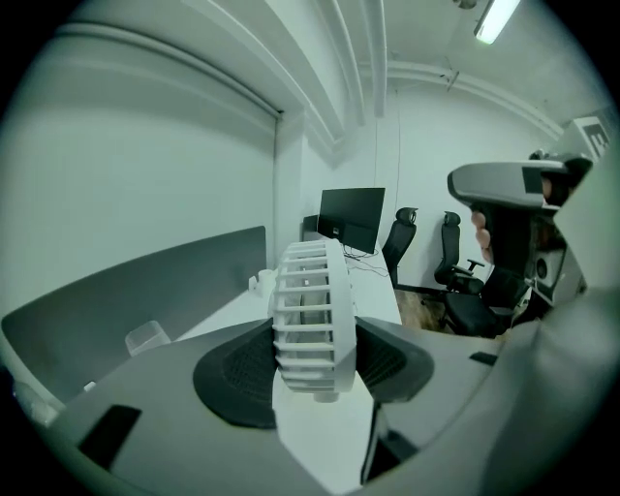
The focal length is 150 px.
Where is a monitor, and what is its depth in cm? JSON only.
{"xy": [350, 217], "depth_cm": 88.0}
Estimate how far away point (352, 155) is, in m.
1.620
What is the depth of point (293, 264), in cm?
10.2
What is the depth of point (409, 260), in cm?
171.9
